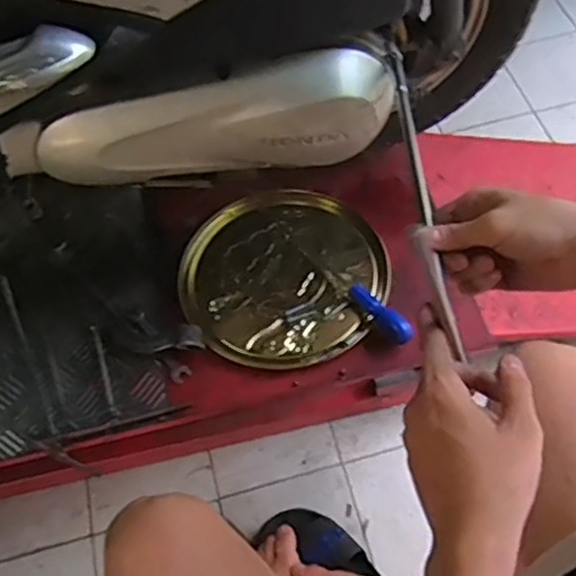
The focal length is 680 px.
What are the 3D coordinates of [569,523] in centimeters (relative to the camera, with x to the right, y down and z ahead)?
(22.0, 18.4, 53.2)

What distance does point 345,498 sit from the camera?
1.036 meters

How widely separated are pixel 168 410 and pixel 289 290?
0.210m

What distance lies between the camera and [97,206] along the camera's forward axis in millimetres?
933

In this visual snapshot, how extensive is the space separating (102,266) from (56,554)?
458 mm

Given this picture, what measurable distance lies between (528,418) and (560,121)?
114.5 cm

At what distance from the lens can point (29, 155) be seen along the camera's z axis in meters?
0.616

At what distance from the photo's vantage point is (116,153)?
635mm

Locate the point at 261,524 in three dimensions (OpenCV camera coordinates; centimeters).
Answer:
(-4.0, 35.5, 102.6)

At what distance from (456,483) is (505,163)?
970mm

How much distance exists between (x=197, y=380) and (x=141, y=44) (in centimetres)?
42.5

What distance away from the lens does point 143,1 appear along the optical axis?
1.513 ft

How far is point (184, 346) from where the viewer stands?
79.9 centimetres

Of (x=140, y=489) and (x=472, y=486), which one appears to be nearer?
(x=472, y=486)

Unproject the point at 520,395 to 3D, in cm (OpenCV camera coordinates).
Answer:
(14.0, 6.5, 41.0)

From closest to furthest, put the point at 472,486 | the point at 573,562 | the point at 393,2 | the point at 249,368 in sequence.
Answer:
the point at 472,486 → the point at 573,562 → the point at 393,2 → the point at 249,368

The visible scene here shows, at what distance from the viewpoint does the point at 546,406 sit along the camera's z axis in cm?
57.4

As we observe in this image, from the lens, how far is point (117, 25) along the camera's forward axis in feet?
1.538

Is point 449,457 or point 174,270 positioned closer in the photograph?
point 449,457

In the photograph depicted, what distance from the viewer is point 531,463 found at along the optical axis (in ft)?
1.257

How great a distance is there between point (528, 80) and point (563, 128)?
0.461 feet

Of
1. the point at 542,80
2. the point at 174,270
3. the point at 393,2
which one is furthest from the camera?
the point at 542,80

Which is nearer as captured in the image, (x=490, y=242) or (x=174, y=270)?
(x=490, y=242)
